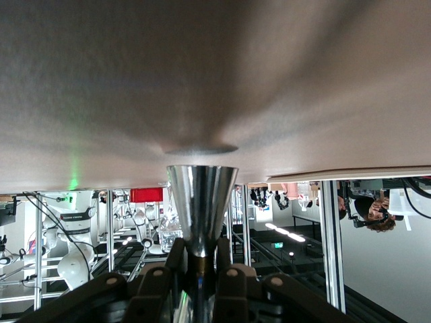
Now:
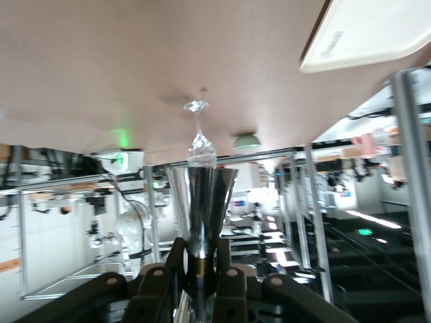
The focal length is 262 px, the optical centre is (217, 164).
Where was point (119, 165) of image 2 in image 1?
[66, 204]
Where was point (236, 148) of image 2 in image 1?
hidden
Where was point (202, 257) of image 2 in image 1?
moved
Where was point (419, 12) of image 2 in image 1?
hidden
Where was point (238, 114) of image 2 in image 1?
hidden
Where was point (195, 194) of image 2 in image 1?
moved
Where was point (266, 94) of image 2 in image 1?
hidden
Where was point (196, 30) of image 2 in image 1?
hidden
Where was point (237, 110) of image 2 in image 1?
hidden
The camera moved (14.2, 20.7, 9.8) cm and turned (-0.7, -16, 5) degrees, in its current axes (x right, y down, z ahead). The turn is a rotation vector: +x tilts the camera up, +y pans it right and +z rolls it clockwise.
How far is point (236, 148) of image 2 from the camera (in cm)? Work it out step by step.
Match in image 1: hidden, so can't triangulate
Depth ≈ 124.5 cm
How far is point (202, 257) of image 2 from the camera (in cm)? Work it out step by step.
Match in image 1: it moved, so can't triangulate
Depth ≈ 13.2 cm
